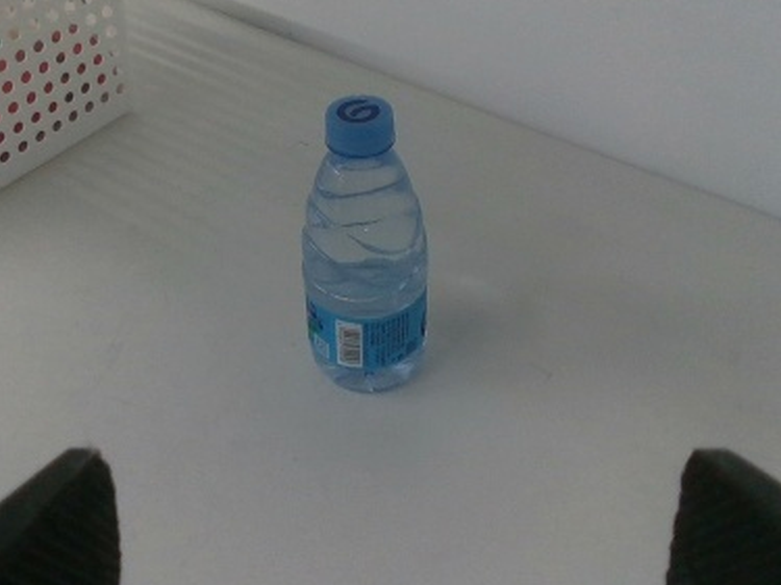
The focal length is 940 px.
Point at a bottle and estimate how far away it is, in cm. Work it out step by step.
Pixel: (365, 242)
Edges: (303, 244), (425, 244)
Size in the image = 425 - 303 = 122 px
Real size: about 6.1 cm
Depth = focal length * real size / size in the image = 940 * 6.1 / 122 = 47.0 cm
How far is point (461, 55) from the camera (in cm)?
72.3
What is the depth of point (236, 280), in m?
0.59
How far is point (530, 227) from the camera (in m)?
0.61
